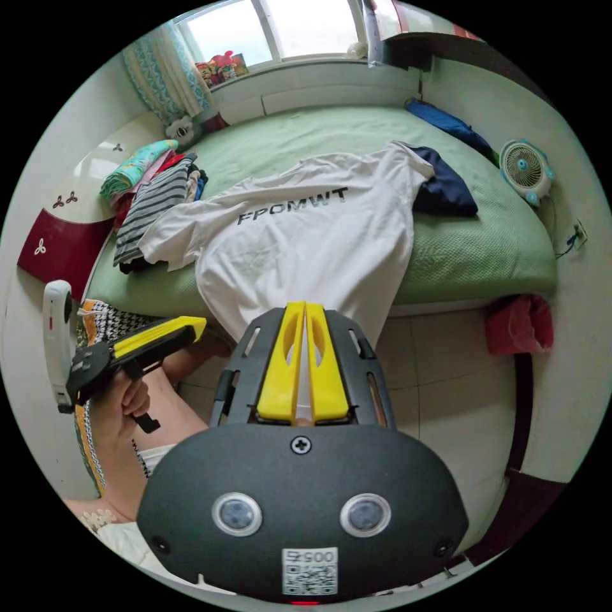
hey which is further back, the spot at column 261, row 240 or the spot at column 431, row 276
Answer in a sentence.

Between the spot at column 261, row 240 and the spot at column 431, row 276, the greater distance from the camera belongs to the spot at column 261, row 240.

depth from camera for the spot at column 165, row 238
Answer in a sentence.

The camera is separated from the spot at column 165, row 238 by 0.362 meters.

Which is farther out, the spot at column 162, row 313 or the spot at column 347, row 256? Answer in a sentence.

Measured from the camera, the farther of the spot at column 162, row 313 and the spot at column 347, row 256 is the spot at column 162, row 313.

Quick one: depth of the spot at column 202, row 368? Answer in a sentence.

The estimated depth of the spot at column 202, row 368 from the camera is 0.813 meters.

